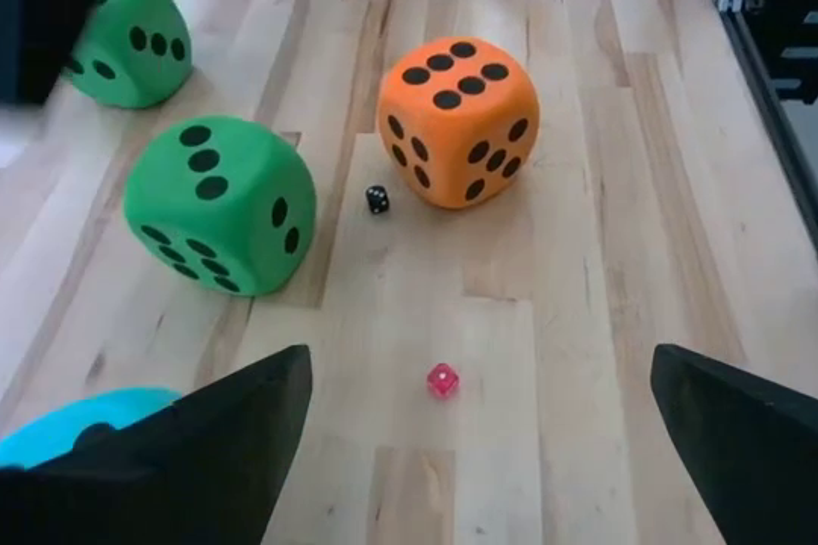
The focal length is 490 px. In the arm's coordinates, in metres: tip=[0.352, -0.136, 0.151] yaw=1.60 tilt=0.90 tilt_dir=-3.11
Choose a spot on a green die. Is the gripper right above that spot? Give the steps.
Green die: at (218, 199)
Going straight down, the gripper lands at: (463, 482)
Offset right in the image ≈ -0.124 m
Offset up in the image ≈ 0.125 m
Image right, in the arm's axes = (cos(yaw), sin(yaw)) = (cos(1.60), sin(1.60)) = (-0.029, 1.000)
Image up, in the arm's axes = (-sin(yaw), cos(yaw)) = (-1.000, -0.029)
Move = offset right · image right + offset up · image up = -0.124 · (-0.029, 1.000) + 0.125 · (-1.000, -0.029) = (-0.121, -0.128) m
Goal = tip + move = (0.352, -0.136) + (-0.121, -0.128) = (0.231, -0.264) m
Distance to move = √((-0.121)² + (-0.128)²) = 0.176 m
Lined up (within 0.02 m)? 0.176 ≥ 0.02, so no
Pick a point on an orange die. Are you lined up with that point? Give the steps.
Orange die: at (458, 97)
Going straight down, the gripper lands at: (463, 482)
Offset right in the image ≈ 0.000 m
Offset up in the image ≈ 0.200 m
Image right, in the arm's axes = (cos(yaw), sin(yaw)) = (cos(1.60), sin(1.60)) = (-0.029, 1.000)
Image up, in the arm's axes = (-sin(yaw), cos(yaw)) = (-1.000, -0.029)
Move = offset right · image right + offset up · image up = 0.000 · (-0.029, 1.000) + 0.200 · (-1.000, -0.029) = (-0.200, -0.006) m
Goal = tip + move = (0.352, -0.136) + (-0.200, -0.006) = (0.152, -0.142) m
Distance to move = √((-0.200)² + (-0.006)²) = 0.200 m
Lined up (within 0.02 m)? 0.200 ≥ 0.02, so no
